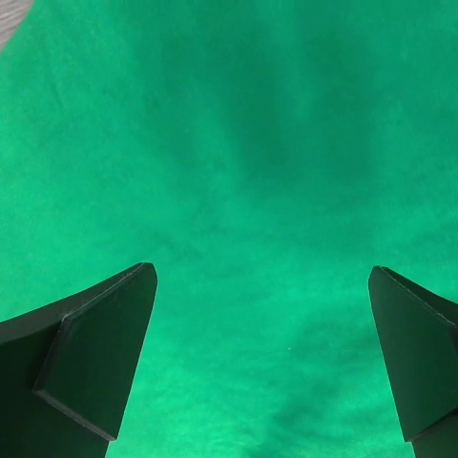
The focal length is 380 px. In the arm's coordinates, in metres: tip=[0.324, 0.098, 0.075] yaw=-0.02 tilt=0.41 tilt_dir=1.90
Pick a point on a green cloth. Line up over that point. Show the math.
Green cloth: at (268, 150)
Spot straight below the gripper: (277, 209)
Offset right in the image ≈ -0.006 m
Offset up in the image ≈ 0.033 m
Image right, in the arm's axes = (cos(yaw), sin(yaw)) = (cos(-0.02), sin(-0.02)) = (1.000, -0.020)
Image up, in the arm's axes = (-sin(yaw), cos(yaw)) = (0.020, 1.000)
Move = offset right × image right + offset up × image up = -0.006 × (1.000, -0.020) + 0.033 × (0.020, 1.000) = (-0.005, 0.033) m
Goal = tip + move = (0.324, 0.098) + (-0.005, 0.033) = (0.319, 0.131) m
Length of the move = √((-0.005)² + 0.033²) = 0.033 m
Lined up before moving (within 0.02 m)? 0.033 ≥ 0.02, so no
